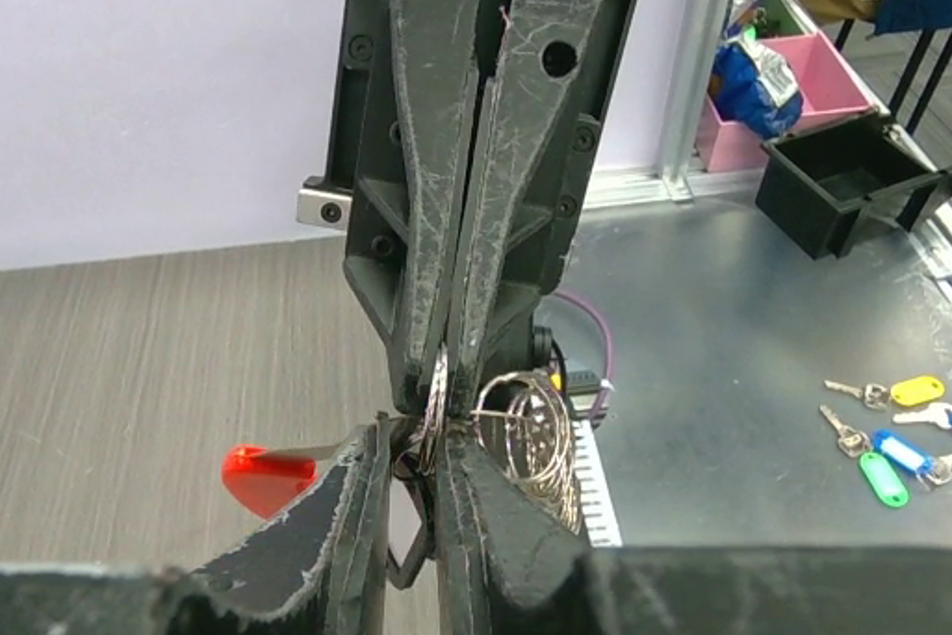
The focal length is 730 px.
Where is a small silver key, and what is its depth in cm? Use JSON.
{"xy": [850, 442], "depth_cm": 61.4}
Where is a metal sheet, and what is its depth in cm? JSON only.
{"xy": [732, 323], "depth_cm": 70.8}
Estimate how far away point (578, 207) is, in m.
0.20
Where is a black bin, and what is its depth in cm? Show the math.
Pixel: (850, 173)
Edge pixels: (836, 122), (874, 237)
Size in the image = √((874 - 836)² + (237 - 122)²) = 121 px
Physical size ≈ 13.0 cm
Distance from the camera = focal length × physical size / size in the image = 730 × 13.0 / 121 = 78.4 cm
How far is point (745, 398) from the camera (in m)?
0.65
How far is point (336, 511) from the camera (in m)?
0.10
